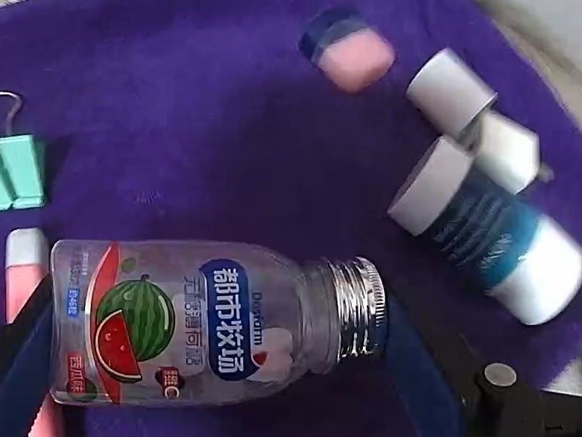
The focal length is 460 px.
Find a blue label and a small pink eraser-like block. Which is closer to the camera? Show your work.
Blue label: at (484, 230), depth ≈ 13.2 cm
Small pink eraser-like block: at (361, 58), depth ≈ 18.8 cm
Depths: 13.2 < 18.8
Closer to the camera: blue label
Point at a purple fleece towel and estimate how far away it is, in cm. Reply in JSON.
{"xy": [170, 92], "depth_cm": 18.7}
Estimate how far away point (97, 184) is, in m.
0.16
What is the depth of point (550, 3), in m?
0.21
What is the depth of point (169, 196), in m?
0.16
